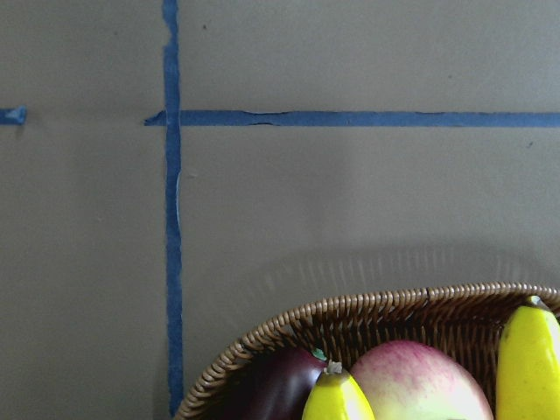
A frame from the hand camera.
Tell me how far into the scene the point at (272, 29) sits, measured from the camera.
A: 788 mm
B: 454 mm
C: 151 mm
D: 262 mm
D: 262 mm
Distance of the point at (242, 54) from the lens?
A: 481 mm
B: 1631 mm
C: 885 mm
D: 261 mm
D: 261 mm
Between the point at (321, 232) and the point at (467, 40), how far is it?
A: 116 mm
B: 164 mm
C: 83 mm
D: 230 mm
B: 164 mm
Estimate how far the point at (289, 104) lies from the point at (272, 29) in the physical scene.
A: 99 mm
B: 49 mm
B: 49 mm
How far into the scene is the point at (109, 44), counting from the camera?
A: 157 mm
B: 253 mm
B: 253 mm
